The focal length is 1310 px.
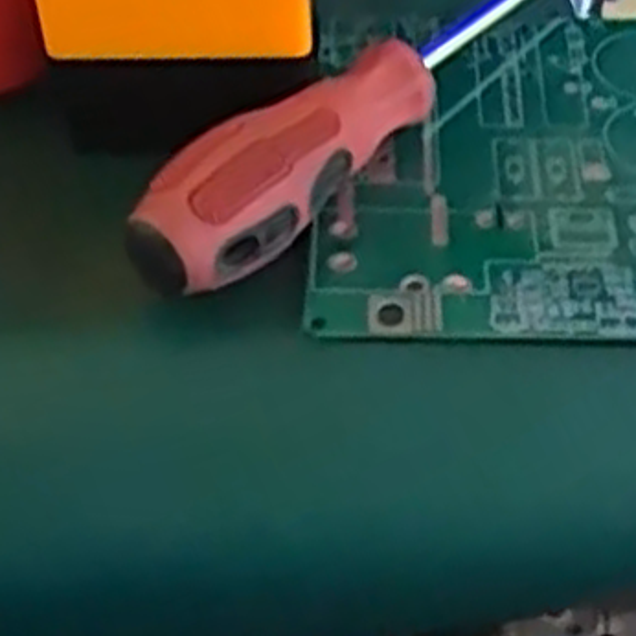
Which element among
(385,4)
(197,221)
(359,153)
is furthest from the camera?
(385,4)

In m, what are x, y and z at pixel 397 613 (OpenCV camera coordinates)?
(0.022, 0.082, 0.358)

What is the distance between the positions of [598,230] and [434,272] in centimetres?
4.9

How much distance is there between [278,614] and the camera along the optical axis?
35.7cm

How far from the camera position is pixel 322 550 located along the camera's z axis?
13.66 inches

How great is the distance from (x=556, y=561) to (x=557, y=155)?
119 mm

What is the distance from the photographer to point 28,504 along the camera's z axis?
34.7 centimetres

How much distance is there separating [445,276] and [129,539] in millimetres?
109

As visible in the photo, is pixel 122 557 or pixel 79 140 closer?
pixel 122 557

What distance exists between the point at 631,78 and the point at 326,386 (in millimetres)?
150

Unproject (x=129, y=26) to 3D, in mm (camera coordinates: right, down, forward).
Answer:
(-49, -76, 359)

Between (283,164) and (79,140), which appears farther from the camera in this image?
(79,140)

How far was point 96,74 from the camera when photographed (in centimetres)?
37.2

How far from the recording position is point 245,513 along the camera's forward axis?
0.345 m

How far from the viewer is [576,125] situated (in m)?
0.394

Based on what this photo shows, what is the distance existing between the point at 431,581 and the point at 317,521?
0.120 ft

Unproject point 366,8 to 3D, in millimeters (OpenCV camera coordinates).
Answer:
(16, -100, 438)

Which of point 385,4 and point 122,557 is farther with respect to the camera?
point 385,4

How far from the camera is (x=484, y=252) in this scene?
352 millimetres

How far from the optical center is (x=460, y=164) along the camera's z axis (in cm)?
38.7

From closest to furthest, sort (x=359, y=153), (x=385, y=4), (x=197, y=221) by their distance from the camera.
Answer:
1. (x=197, y=221)
2. (x=359, y=153)
3. (x=385, y=4)

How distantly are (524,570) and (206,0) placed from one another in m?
0.172

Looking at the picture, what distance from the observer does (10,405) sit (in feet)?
1.136
